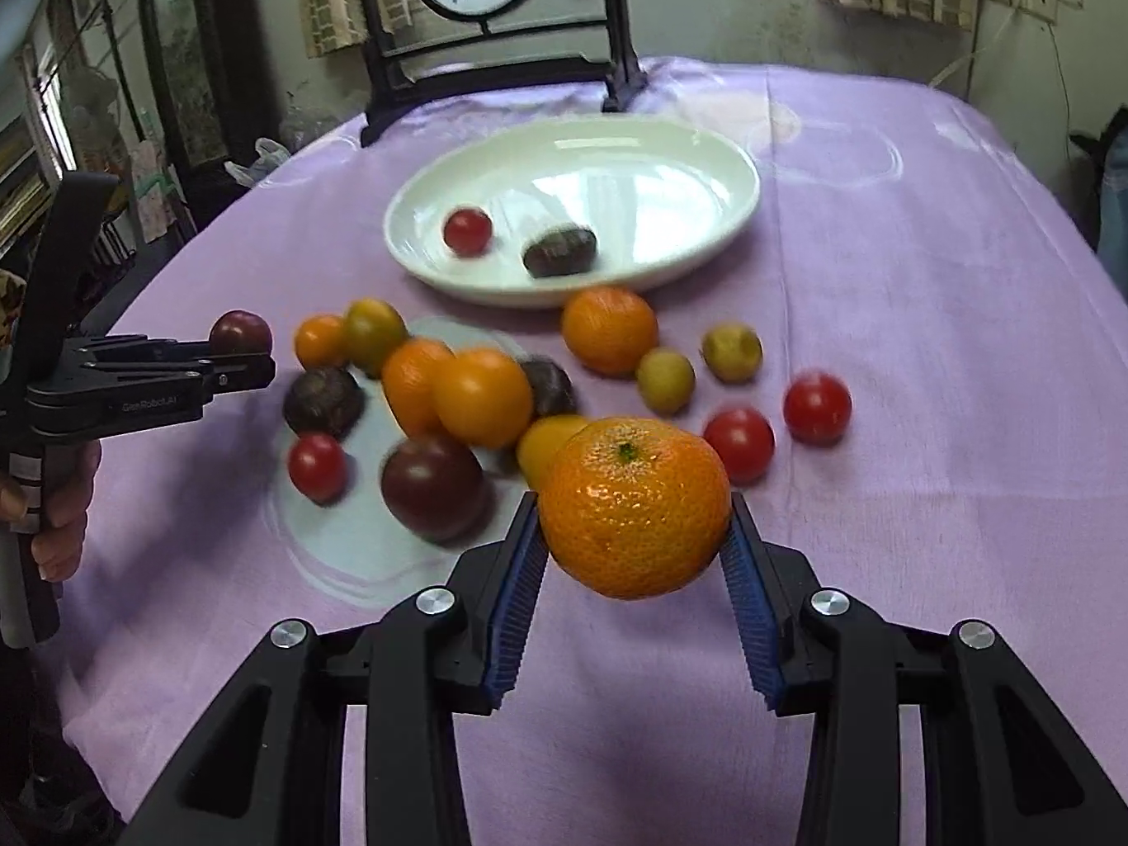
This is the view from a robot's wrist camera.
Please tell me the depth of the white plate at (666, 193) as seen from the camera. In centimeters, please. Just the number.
35.0

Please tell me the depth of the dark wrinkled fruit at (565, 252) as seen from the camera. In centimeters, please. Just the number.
26.8

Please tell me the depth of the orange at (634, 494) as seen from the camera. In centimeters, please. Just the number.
9.8

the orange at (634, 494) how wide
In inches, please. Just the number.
1.6

